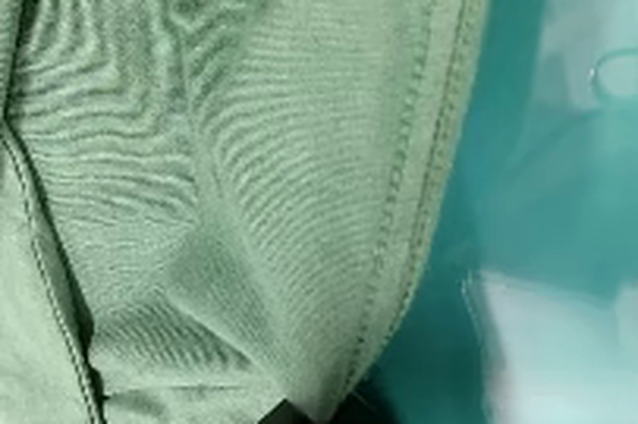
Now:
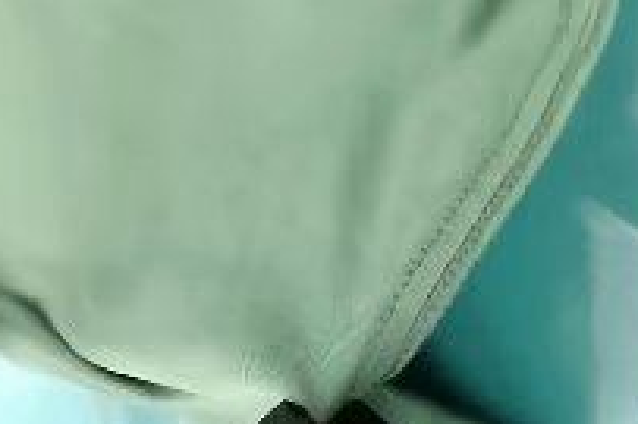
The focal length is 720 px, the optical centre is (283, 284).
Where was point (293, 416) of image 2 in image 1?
on the gripper
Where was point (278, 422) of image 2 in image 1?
on the gripper
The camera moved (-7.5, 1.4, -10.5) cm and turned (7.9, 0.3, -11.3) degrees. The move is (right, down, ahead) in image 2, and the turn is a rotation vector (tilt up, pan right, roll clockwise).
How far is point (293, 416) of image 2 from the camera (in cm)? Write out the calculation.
Match in image 1: it moves with the camera, so can't triangulate
Estimated depth ≈ 14.4 cm
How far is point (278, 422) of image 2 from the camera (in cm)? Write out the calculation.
Match in image 1: it moves with the camera, so can't triangulate
Estimated depth ≈ 14.1 cm
